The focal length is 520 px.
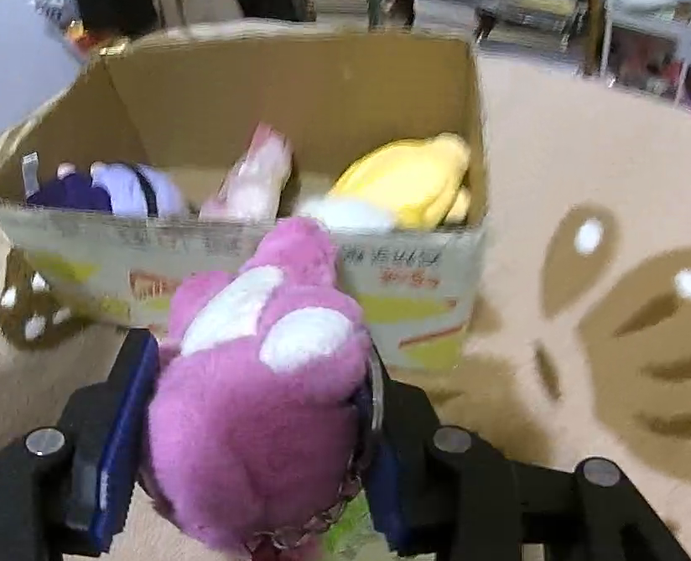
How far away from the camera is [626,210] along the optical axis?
316mm

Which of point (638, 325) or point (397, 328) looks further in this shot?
point (638, 325)

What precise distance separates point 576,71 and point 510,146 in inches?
31.46

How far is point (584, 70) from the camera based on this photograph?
966mm

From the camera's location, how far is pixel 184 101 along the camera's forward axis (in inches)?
12.48

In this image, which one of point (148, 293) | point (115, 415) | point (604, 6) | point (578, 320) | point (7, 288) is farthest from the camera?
point (604, 6)

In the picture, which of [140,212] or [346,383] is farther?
[140,212]

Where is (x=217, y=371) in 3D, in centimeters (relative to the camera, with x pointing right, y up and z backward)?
(-2.3, -1.7, -9.4)

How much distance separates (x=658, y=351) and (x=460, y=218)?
13.8 cm

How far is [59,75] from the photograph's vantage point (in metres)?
1.157

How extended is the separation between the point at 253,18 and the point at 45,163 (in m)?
1.059

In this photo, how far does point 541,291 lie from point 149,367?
0.791ft

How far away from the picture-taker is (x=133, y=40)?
1.082m

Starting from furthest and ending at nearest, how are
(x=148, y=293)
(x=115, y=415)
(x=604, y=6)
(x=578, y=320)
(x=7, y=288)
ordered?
(x=604, y=6), (x=7, y=288), (x=578, y=320), (x=148, y=293), (x=115, y=415)

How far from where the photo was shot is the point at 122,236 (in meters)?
0.207

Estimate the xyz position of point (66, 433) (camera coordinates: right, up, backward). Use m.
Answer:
(-0.045, -0.027, -0.075)

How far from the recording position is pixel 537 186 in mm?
339

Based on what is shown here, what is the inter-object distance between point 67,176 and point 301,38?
0.160 metres

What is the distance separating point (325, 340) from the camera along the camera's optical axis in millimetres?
100

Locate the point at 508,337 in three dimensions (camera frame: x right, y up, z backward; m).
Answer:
(0.089, -0.032, -0.270)

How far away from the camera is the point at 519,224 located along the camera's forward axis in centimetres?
31.8

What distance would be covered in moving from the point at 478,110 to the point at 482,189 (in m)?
0.046

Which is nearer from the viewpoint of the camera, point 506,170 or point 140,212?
point 140,212
